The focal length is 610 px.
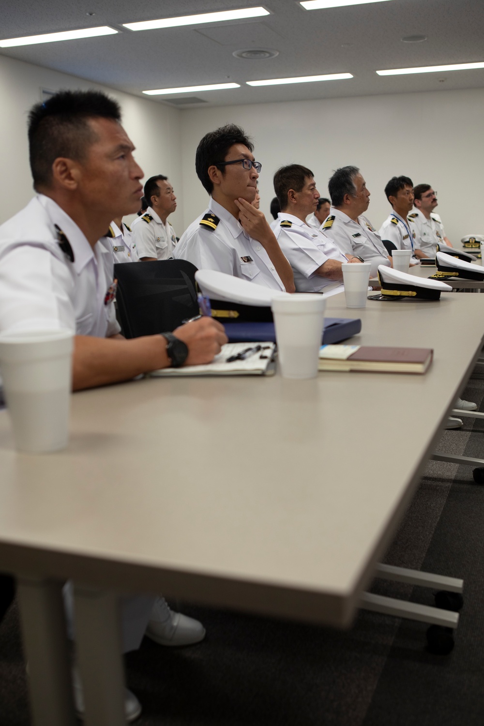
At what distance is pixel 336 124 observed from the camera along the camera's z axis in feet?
31.8

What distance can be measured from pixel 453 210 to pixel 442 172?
599mm

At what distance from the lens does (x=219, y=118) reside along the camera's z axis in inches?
406

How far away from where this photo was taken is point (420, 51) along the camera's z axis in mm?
6863

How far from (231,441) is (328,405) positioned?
22 cm

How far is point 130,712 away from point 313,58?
24.2 feet

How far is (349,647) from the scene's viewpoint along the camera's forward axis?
1338 millimetres

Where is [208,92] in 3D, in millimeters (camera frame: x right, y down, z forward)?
(-482, -3941, 8938)

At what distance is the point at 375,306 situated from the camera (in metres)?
2.11

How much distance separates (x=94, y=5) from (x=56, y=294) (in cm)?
514

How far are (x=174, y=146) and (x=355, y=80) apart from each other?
3.37m

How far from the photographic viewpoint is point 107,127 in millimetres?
1385

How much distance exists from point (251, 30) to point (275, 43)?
552mm

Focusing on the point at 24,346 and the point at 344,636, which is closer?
the point at 24,346

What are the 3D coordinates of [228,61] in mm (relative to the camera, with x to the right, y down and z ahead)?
(-161, -3518, 7160)

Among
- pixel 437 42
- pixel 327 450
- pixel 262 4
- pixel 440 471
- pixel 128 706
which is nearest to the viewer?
pixel 327 450

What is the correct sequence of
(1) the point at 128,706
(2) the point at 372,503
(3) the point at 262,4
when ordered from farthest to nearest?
(3) the point at 262,4 > (1) the point at 128,706 > (2) the point at 372,503

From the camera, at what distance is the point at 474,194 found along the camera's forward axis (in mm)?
9281

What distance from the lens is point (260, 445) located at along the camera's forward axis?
0.78 metres

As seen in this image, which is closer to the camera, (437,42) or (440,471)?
(440,471)

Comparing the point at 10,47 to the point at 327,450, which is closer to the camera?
the point at 327,450

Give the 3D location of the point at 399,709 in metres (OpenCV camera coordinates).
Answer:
(0.30, 0.65, 1.16)

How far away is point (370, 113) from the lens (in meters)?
9.46
